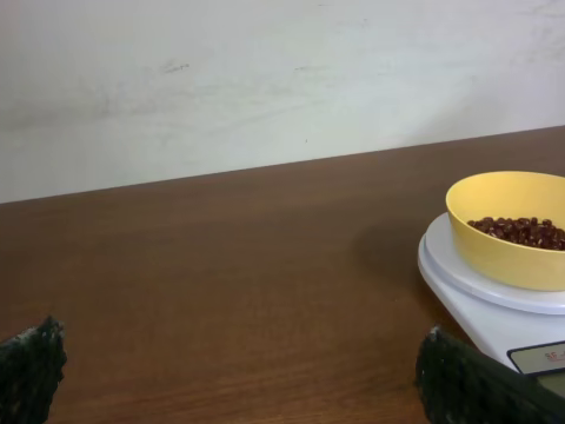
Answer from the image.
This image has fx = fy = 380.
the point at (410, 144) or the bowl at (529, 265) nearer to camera The bowl at (529, 265).
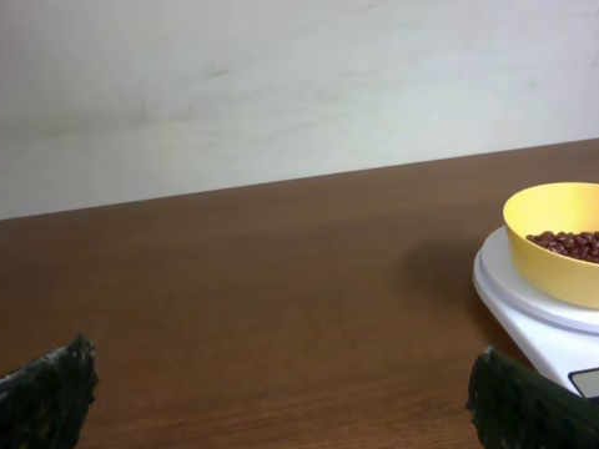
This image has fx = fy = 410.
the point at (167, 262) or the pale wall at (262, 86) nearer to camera The point at (167, 262).
